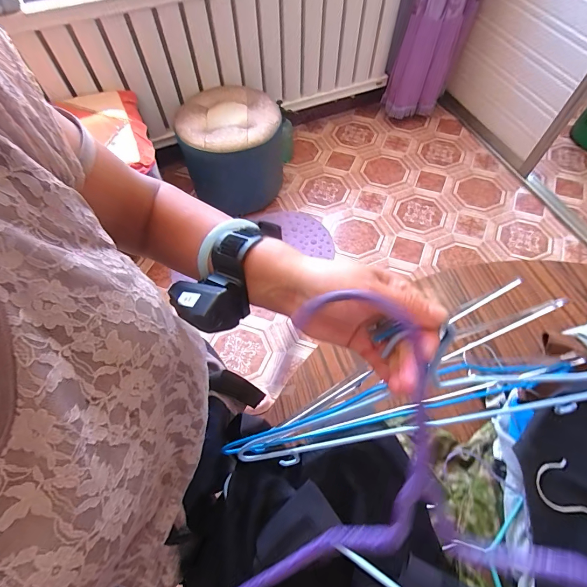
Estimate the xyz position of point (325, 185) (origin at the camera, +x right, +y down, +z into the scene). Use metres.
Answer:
(0.160, -0.540, 1.722)

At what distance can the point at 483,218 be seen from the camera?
5.322 ft

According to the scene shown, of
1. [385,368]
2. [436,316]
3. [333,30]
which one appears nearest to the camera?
[436,316]

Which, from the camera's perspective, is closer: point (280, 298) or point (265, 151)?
point (280, 298)

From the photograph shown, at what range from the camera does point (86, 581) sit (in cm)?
19.3

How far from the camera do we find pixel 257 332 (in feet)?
4.47

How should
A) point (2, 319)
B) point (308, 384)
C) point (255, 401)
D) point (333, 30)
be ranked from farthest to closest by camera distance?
point (333, 30)
point (255, 401)
point (308, 384)
point (2, 319)

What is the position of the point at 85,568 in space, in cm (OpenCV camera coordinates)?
(-11.5, 15.2, 19.0)

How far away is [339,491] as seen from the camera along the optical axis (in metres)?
0.43

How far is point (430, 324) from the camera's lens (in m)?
0.23

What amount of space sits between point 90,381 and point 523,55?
2.04 metres

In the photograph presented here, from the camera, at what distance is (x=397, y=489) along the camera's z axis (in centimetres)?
42.5

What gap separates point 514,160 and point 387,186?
60.5 centimetres

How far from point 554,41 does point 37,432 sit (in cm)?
196.5

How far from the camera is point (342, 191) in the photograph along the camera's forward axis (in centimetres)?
170.8

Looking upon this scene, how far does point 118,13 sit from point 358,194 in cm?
117.1

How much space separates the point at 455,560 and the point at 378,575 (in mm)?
90

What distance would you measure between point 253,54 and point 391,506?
5.642ft

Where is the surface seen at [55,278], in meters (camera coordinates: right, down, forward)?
(-0.133, -0.009, 0.192)

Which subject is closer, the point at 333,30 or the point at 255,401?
the point at 255,401

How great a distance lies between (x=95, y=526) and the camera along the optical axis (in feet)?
0.63

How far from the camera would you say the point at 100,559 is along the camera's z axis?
0.20m

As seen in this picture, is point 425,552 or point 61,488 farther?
point 425,552
